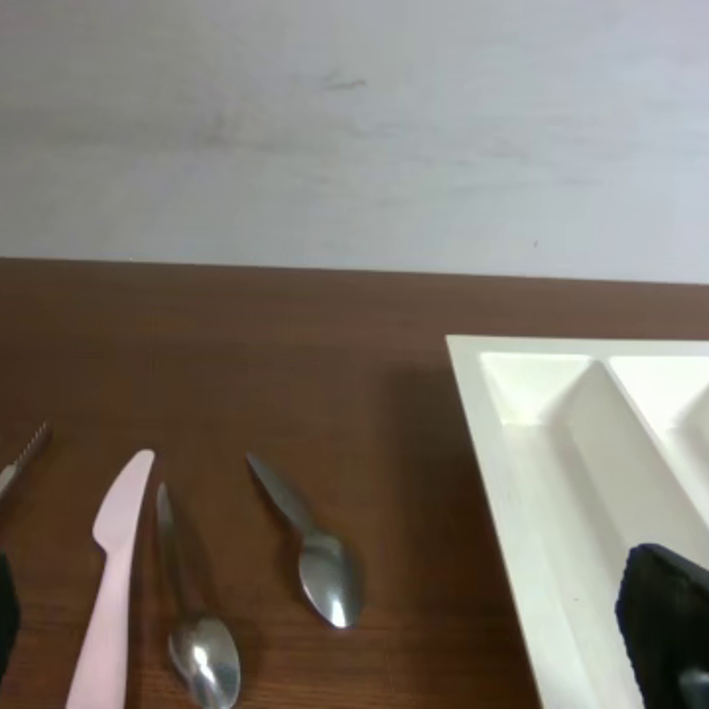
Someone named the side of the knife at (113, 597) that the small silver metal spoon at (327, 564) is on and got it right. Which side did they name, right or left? right
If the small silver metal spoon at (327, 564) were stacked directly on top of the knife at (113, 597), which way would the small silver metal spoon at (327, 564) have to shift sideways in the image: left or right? left
